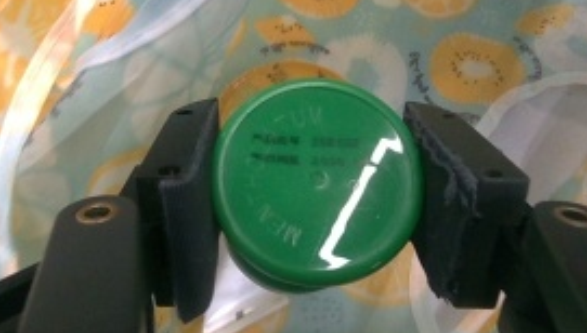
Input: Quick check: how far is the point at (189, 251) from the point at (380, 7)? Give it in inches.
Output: About 8.3in.
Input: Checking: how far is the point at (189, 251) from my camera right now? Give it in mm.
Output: About 76mm.
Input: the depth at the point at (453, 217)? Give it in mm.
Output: About 80mm.
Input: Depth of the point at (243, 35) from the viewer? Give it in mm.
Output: About 238mm.
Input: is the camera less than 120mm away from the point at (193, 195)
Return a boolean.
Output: True
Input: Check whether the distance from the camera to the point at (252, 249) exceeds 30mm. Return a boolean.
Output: True
